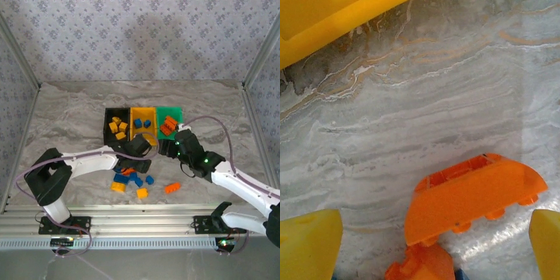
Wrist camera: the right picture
### Along the tool's up/down axis, how far is the orange brick at 472,196 from the gripper's pointing line? Use centimeters.
up by 0.4 cm

### How much should the hand move in the plane normal to the approach direction to point right at the yellow bin at 324,15? Use centimeters.
left by 4.4 cm; up by 7.3 cm

### Estimate how much forward motion is left before the fingertips draw level with the yellow bin at 324,15. Use centimeters.
3.6 cm

### Does the orange brick at 472,196 lie on the left-hand or right-hand side of the gripper?
right

### Depth estimate for the orange brick at 472,196, please. Use centimeters.
10.0 cm

